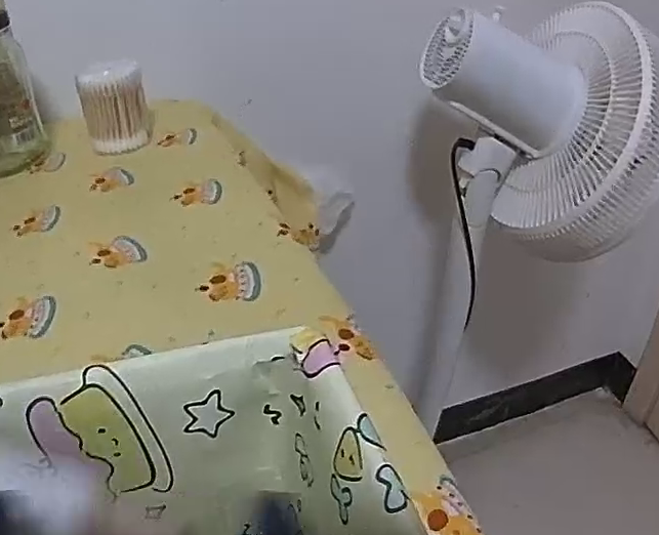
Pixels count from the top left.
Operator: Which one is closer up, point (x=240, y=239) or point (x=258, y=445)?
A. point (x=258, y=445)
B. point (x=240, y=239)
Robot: A
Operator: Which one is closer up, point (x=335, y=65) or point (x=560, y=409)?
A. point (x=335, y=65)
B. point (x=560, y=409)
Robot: A
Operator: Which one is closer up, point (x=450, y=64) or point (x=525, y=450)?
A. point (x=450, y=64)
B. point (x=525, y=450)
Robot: A
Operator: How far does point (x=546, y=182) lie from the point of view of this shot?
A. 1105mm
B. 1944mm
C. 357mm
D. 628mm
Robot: D
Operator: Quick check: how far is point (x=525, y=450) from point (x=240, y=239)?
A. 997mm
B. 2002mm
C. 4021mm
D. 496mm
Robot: A
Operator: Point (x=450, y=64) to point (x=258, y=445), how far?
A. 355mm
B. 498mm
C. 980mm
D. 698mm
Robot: B
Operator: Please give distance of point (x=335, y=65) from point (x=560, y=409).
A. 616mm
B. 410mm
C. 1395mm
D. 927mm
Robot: D
